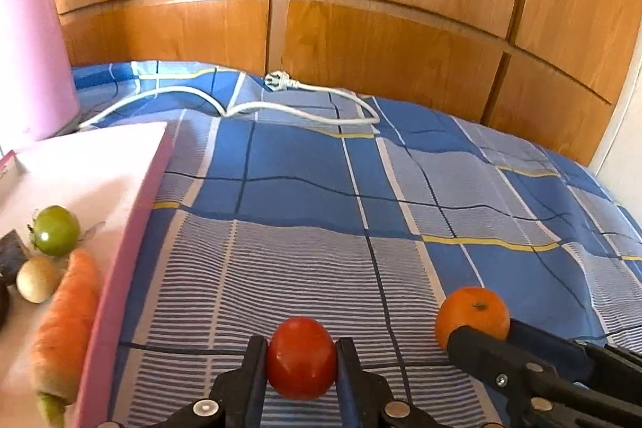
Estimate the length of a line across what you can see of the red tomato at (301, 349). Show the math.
Real size ~ 3.0 cm
Edge pixels: (301, 317), (301, 399)
Size in pixels = 399 - 317 = 82 px
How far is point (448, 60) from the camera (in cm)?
41.2
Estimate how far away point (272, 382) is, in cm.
11.2
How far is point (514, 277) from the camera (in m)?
0.215
